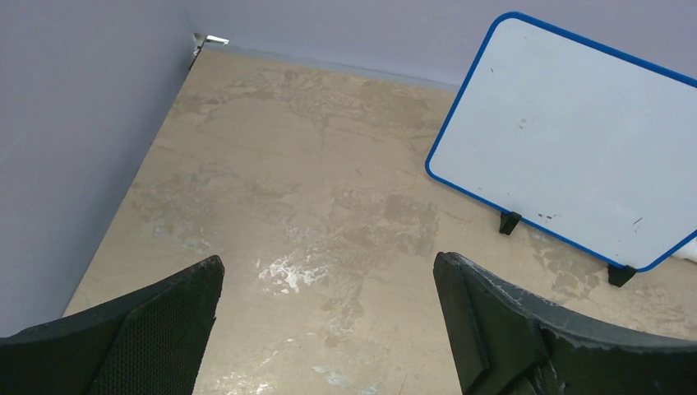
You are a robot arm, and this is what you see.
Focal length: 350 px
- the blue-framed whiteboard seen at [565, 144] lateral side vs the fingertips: right
